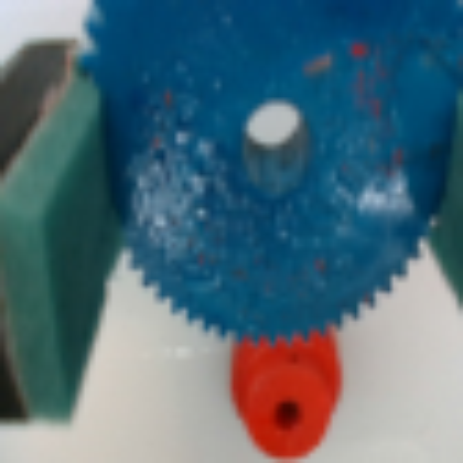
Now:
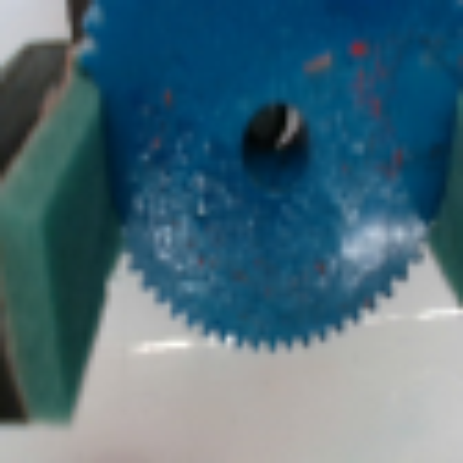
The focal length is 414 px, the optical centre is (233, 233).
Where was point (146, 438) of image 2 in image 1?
out of view
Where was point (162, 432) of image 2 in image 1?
out of view
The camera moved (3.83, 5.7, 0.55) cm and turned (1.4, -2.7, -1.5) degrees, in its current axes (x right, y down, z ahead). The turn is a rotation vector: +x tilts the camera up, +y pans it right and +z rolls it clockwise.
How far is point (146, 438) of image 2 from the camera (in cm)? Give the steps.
Match in image 1: out of view, so can't triangulate
Depth by eye ~ 39.1 cm
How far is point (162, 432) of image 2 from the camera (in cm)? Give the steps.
Match in image 1: out of view, so can't triangulate
Depth by eye ~ 39.0 cm
